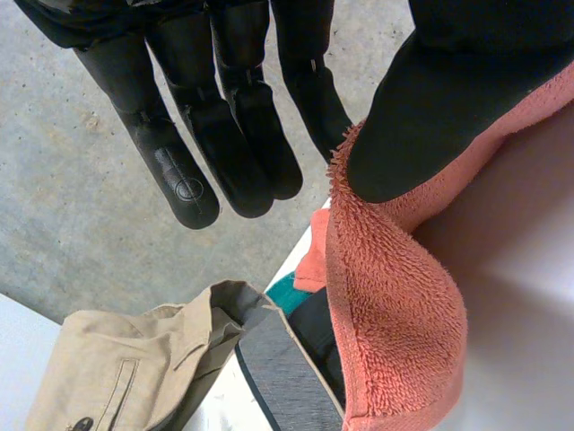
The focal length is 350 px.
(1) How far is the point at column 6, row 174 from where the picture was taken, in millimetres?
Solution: The point at column 6, row 174 has a depth from the camera of 568 millimetres.
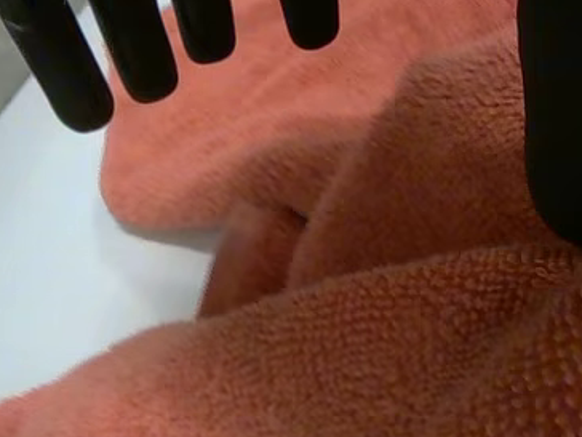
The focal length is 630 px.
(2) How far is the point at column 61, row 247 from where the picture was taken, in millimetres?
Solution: The point at column 61, row 247 has a depth from the camera of 334 millimetres.
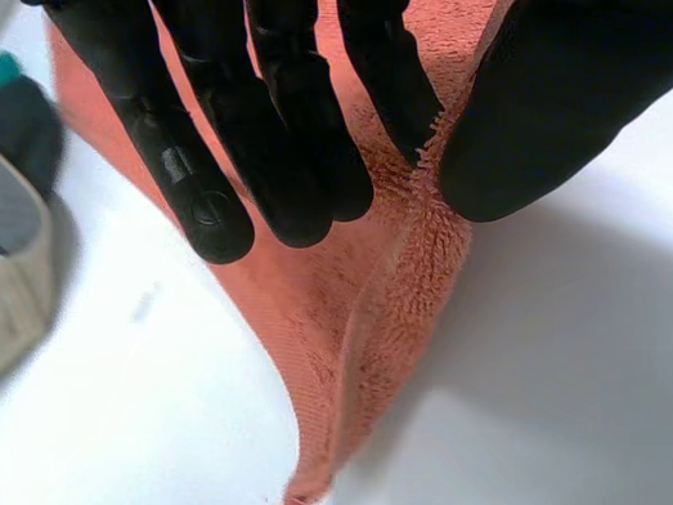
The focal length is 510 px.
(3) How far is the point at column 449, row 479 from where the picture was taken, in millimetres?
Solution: The point at column 449, row 479 has a depth from the camera of 160 millimetres.
